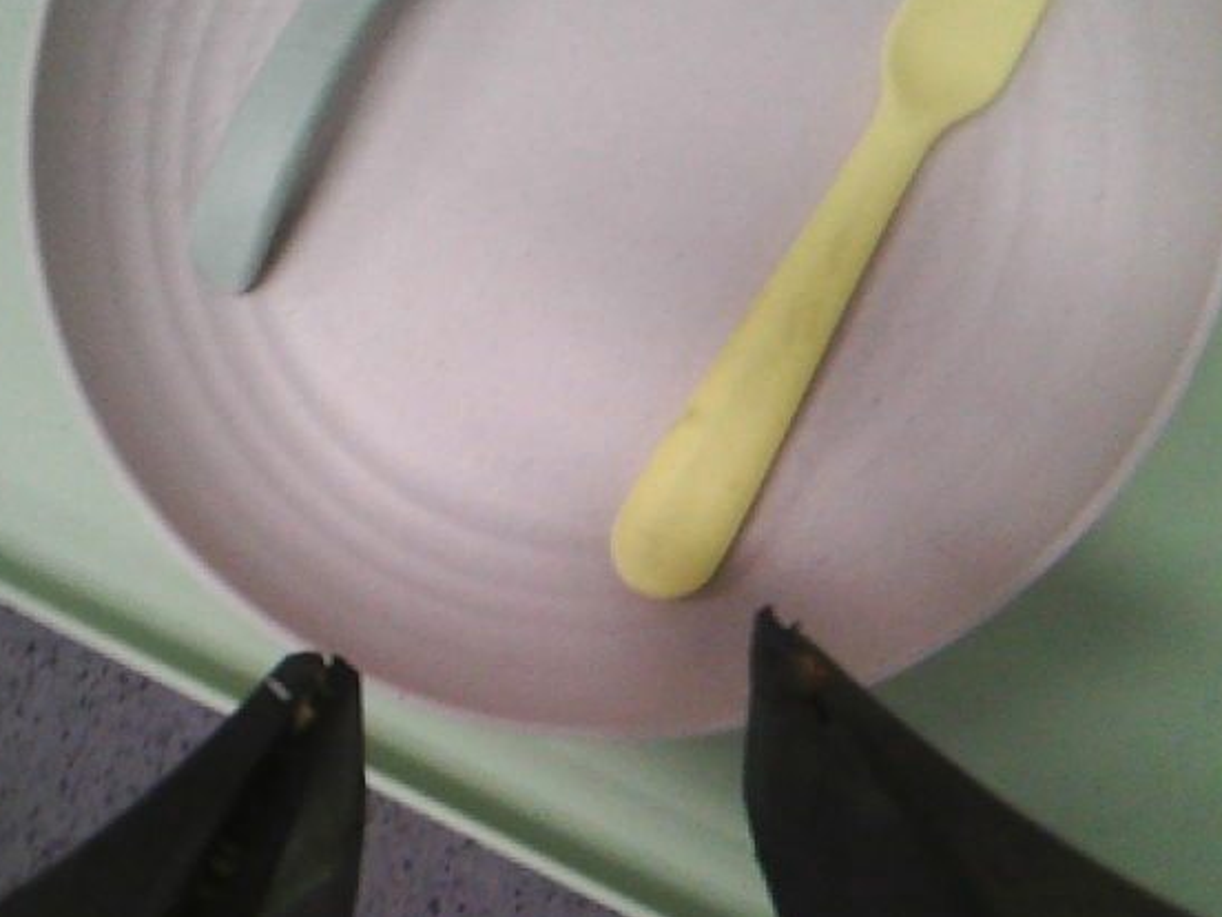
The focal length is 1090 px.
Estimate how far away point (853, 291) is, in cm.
22.0
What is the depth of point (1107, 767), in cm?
21.9
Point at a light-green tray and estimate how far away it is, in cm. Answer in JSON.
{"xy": [1092, 705], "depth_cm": 22.0}
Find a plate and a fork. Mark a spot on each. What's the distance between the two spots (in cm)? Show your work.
Plate: at (392, 441), depth ≈ 23.3 cm
Fork: at (959, 36), depth ≈ 22.3 cm
Offset across the image ≈ 14.3 cm
Depth offset = 23.3 - 22.3 = 1.0 cm
Total distance = √(offset across the image² + depth offset²) = √(14.3² + 1.0²) = 14.3 cm
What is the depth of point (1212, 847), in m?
0.216
